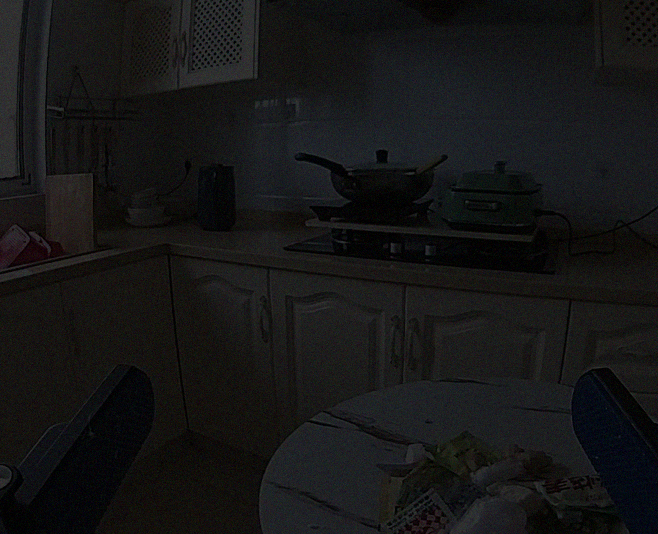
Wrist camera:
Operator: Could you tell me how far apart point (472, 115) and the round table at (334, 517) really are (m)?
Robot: approx. 1.43 metres
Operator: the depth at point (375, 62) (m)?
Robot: approx. 1.70 metres
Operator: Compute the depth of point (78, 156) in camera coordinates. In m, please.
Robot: approx. 1.76 metres
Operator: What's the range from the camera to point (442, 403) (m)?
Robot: approx. 0.72 metres
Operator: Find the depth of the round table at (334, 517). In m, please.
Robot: approx. 0.49 metres
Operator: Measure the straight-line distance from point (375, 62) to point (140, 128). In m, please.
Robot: approx. 1.06 metres
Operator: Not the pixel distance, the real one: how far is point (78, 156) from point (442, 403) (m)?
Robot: approx. 1.68 metres
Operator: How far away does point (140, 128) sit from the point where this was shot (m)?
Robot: approx. 2.02 metres
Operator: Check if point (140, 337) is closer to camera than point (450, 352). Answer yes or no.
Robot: no
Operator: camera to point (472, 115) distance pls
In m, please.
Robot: approx. 1.58 metres
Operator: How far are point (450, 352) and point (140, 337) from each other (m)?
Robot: approx. 0.92 metres
